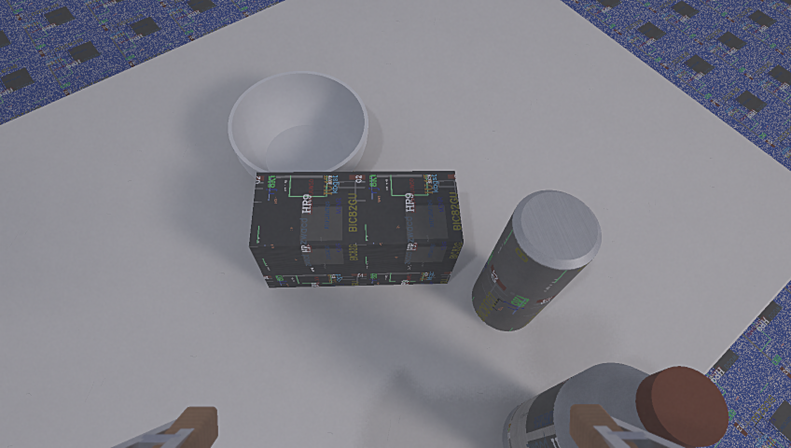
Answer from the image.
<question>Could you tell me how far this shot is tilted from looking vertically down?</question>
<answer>28 degrees</answer>
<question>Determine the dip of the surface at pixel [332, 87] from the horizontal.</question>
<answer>86 degrees</answer>
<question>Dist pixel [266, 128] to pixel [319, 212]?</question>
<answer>158 millimeters</answer>
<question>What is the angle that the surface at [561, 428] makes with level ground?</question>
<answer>90 degrees</answer>
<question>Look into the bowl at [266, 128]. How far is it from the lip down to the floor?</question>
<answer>48 millimeters</answer>
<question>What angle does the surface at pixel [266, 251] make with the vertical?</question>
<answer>0 degrees</answer>
